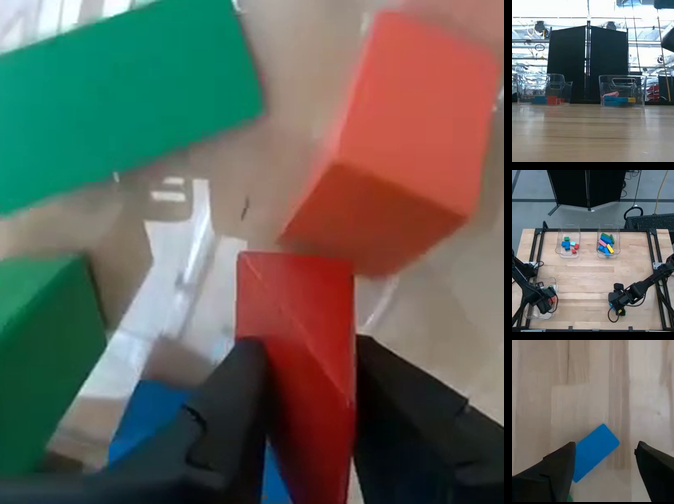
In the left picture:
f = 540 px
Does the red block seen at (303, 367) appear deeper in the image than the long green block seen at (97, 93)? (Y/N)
N
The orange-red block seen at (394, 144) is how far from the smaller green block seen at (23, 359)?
8.9 cm
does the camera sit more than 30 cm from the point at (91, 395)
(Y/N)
N
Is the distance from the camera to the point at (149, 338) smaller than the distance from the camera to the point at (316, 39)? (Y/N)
N
